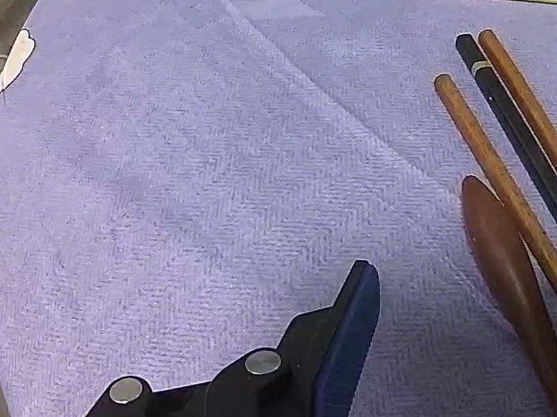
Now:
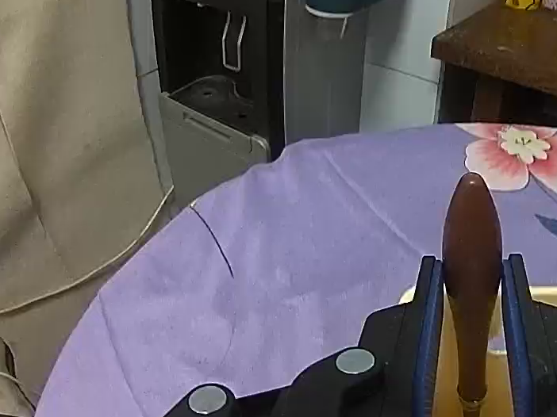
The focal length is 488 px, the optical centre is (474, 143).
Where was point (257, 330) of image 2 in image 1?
out of view
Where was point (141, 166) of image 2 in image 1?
out of view
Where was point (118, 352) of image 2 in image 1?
out of view
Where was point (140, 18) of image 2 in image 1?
out of view
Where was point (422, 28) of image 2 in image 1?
out of view
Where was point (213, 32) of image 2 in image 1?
out of view
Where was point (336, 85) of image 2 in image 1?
out of view
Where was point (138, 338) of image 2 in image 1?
out of view
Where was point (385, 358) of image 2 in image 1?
on the gripper
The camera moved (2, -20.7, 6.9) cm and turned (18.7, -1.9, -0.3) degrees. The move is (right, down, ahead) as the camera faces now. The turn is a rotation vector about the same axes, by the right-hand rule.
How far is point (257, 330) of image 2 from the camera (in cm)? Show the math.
In image 1: out of view, so can't triangulate
Estimated depth ~ 28.2 cm
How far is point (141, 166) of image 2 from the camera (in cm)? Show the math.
In image 1: out of view, so can't triangulate
Estimated depth ~ 82.5 cm
